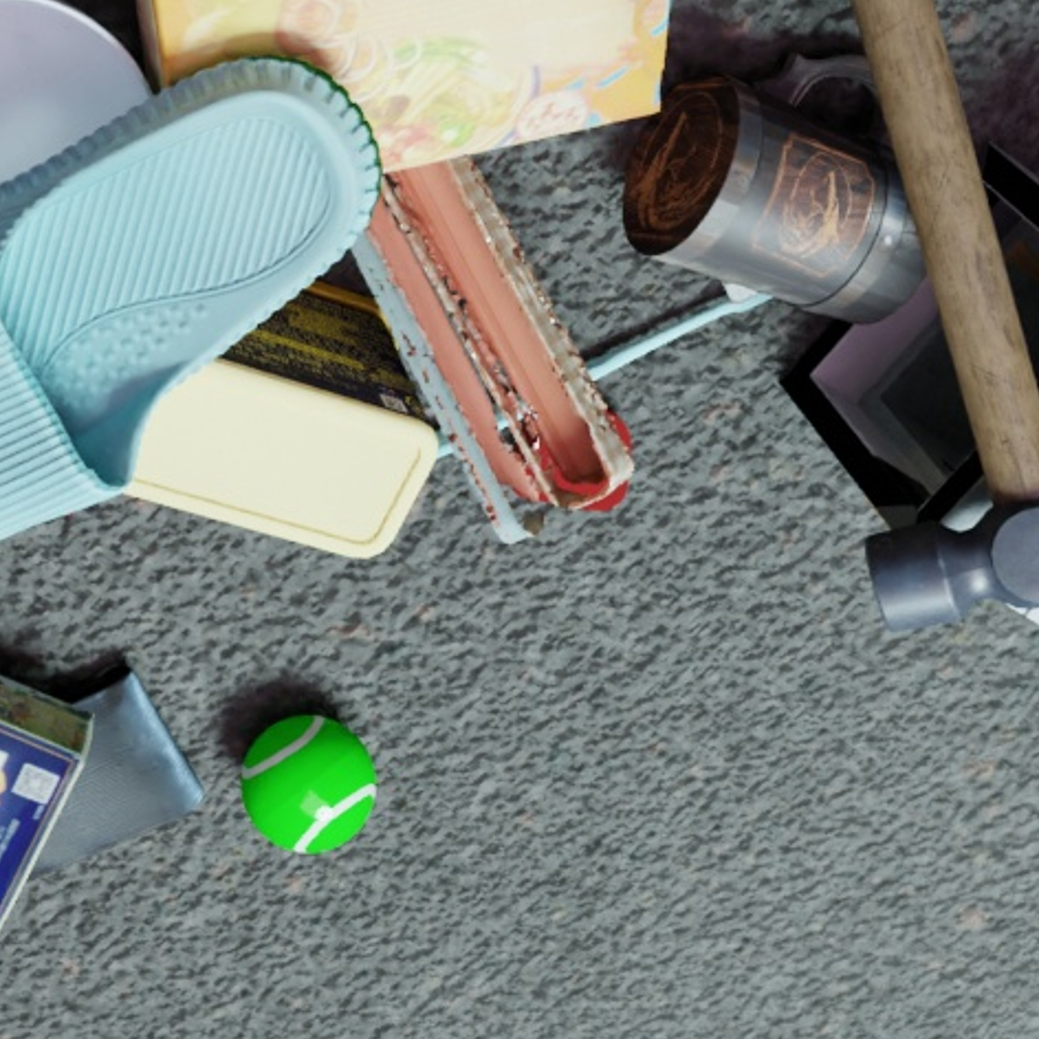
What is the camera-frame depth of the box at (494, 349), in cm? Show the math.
Edges: (401, 170), (585, 511)
True span parallel to the image plane ≈ 15.7 cm
Span in pixels = √((585 − 401)² + (511 − 170)²) = 387 px
Focal length ≈ 2020 px
Distance = focal length × true span ÷ span in pixels = 2020 × 15.7 ÷ 387 = 81.9 cm
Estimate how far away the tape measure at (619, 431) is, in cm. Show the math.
Edges: (612, 405), (566, 508)
True span parallel to the image plane ≈ 5.2 cm
Span in pixels = √((612 − 566)² + (508 − 405)²) = 113 px
Distance = focal length × true span ÷ span in pixels = 2020 × 5.2 ÷ 113 = 93.0 cm
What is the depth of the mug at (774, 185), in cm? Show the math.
Edges: (628, 158), (924, 262)
True span parallel to the image plane ≈ 13.2 cm
Span in pixels = √((924 − 628)² + (262 − 158)²) = 314 px
Distance = focal length × true span ÷ span in pixels = 2020 × 13.2 ÷ 314 = 84.9 cm
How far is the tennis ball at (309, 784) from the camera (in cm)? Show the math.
Edges: (308, 714), (308, 853)
True span parallel to the image plane ≈ 6.7 cm
Span in pixels = 853 − 714 = 139 px
Distance = focal length × true span ÷ span in pixels = 2020 × 6.7 ÷ 139 = 97.4 cm
